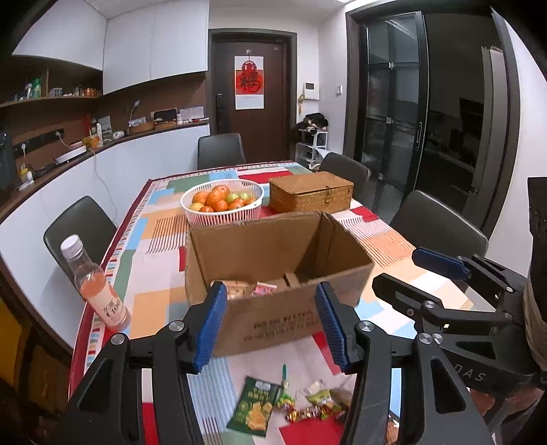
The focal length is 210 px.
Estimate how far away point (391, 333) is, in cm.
30.3
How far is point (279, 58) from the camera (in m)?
1.835
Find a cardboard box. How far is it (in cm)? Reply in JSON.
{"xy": [295, 252], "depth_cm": 39.2}
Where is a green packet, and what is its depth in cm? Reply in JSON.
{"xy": [259, 394], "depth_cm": 22.4}
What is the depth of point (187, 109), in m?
1.715
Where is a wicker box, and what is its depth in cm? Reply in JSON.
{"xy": [318, 192], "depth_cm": 59.7}
